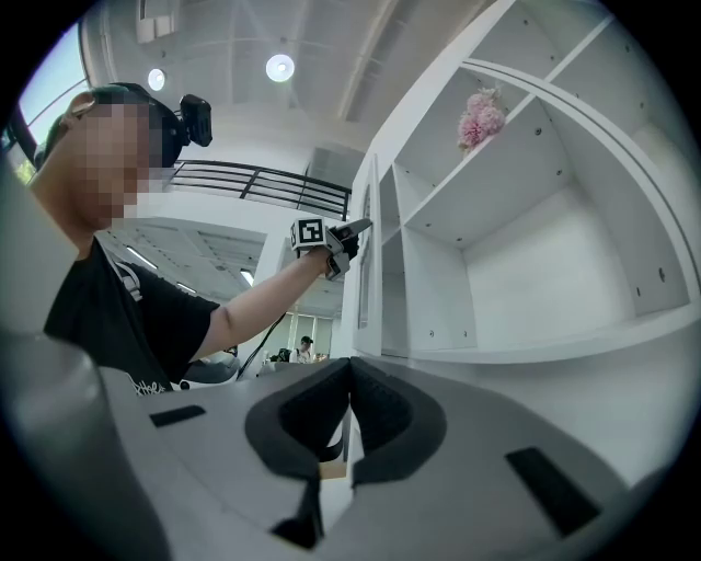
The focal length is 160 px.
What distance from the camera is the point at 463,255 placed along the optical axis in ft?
1.52

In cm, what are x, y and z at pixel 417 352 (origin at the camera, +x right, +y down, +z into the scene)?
(12.8, 14.0, 28.4)

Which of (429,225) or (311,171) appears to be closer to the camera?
(429,225)

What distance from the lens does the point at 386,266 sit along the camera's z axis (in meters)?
0.63

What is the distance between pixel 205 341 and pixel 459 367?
0.57m

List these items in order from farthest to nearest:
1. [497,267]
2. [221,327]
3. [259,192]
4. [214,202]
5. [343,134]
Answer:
1. [343,134]
2. [259,192]
3. [214,202]
4. [497,267]
5. [221,327]

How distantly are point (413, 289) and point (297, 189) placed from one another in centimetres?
277.4

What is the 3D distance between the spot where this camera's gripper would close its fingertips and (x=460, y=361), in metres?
0.20

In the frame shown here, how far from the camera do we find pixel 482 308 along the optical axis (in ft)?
1.24

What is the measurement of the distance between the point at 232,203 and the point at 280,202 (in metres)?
0.73

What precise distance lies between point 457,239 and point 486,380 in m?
0.40

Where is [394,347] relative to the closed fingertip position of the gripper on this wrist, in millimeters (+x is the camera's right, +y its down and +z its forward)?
(177, 210, 477)

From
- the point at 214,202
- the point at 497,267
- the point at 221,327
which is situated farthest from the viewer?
the point at 214,202

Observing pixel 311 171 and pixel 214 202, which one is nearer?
pixel 214 202

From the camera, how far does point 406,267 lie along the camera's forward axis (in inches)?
14.21

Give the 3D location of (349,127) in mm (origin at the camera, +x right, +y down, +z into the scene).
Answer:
(4, -3304, 2875)

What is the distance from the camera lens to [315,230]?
13.45 inches

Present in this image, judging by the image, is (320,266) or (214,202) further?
(214,202)

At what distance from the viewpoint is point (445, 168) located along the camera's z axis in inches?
19.87

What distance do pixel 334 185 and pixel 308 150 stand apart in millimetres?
1502

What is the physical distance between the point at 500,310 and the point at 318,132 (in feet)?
14.06

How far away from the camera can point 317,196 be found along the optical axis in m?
2.46

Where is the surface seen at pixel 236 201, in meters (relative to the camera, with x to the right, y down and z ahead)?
(-1.474, -1.002, 1.778)

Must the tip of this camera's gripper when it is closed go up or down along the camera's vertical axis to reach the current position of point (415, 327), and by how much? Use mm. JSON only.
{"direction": "down", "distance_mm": 47}

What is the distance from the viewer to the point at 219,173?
2.06 m

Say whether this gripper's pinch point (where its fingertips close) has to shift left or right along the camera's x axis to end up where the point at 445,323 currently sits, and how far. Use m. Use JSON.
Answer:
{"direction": "right", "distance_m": 0.230}

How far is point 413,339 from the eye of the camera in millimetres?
307
